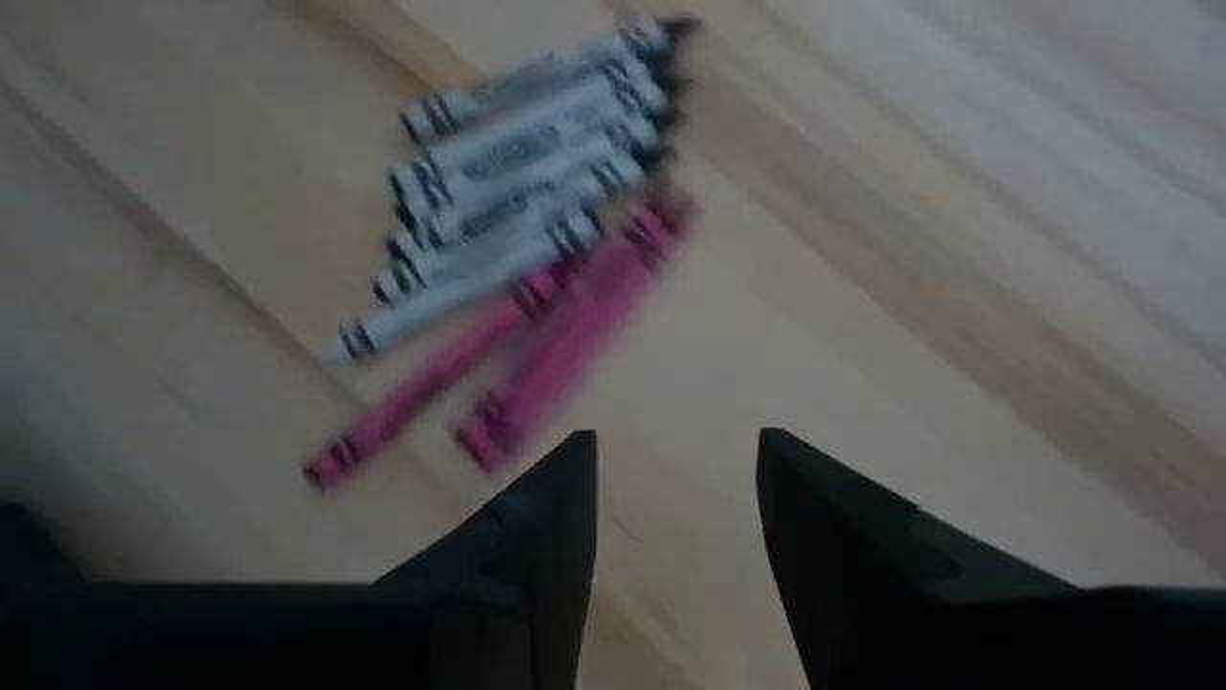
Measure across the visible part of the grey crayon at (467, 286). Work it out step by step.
Actual size ≈ 8.2 cm
Edge pixels: (327, 357), (596, 223)
Size in pixels = √((596 − 327)² + (357 − 223)²) = 301 px
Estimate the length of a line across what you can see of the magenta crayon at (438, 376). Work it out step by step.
Actual size ≈ 9.0 cm
Edge pixels: (313, 482), (574, 263)
Size in pixels = √((574 − 313)² + (482 − 263)²) = 341 px
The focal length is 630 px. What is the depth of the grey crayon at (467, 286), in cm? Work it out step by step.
Distance from the camera = focal length × actual size ÷ size in pixels = 630 × 8.2 ÷ 301 = 17.2 cm
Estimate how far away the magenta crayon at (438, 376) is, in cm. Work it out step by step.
Distance from the camera = focal length × actual size ÷ size in pixels = 630 × 9.0 ÷ 341 = 16.6 cm
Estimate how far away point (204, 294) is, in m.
0.17
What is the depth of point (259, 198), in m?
0.18
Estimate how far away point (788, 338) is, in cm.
17.0
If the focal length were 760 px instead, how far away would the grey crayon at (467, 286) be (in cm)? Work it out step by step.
Distance from the camera = focal length × actual size ÷ size in pixels = 760 × 8.2 ÷ 301 = 20.7 cm
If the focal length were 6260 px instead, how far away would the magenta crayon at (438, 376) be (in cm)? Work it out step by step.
Distance from the camera = focal length × actual size ÷ size in pixels = 6260 × 9.0 ÷ 341 = 165.2 cm
